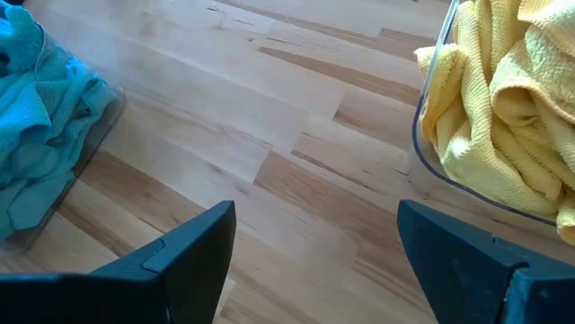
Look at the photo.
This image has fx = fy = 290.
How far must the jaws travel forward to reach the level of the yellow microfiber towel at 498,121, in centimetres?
9

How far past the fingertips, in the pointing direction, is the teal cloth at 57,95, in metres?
0.19

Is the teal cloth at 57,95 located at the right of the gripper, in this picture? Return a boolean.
false

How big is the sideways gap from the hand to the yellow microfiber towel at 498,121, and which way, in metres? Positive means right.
0.12

